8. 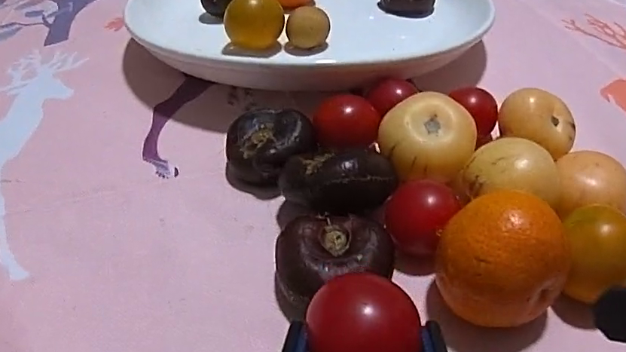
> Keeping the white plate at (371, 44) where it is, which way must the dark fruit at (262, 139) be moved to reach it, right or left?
right
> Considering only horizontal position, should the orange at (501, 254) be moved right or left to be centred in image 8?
left
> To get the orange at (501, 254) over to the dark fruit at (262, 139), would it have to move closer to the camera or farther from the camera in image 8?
farther
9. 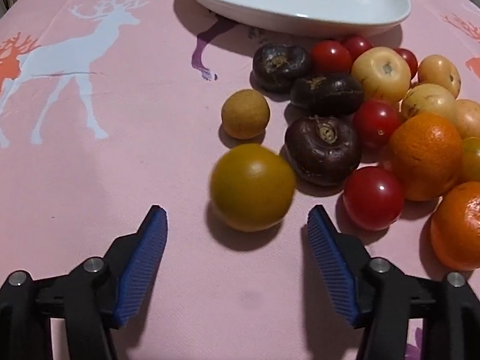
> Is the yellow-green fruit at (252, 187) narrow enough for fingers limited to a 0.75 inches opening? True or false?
false
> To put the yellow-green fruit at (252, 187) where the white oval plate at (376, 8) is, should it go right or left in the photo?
right
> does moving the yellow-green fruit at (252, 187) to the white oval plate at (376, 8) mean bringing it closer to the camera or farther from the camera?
farther
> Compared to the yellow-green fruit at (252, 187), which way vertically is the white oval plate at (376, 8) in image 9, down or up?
up
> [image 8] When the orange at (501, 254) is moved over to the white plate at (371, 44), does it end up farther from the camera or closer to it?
farther
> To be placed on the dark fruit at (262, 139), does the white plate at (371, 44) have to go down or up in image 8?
down
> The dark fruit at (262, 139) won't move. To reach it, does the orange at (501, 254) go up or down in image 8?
up
